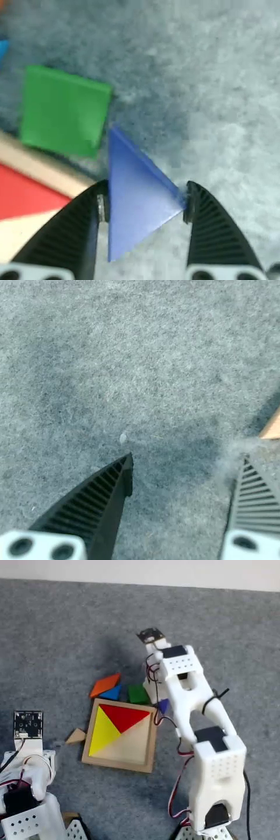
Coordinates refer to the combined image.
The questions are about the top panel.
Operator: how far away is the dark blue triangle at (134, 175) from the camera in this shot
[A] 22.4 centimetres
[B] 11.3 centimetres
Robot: B
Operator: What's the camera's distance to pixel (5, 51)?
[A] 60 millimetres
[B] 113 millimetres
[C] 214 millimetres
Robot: B
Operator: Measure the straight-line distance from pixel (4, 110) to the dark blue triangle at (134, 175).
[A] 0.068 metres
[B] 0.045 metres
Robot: A
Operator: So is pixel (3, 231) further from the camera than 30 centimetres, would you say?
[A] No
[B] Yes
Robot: A
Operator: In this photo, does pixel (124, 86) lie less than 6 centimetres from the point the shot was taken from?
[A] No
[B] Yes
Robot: A
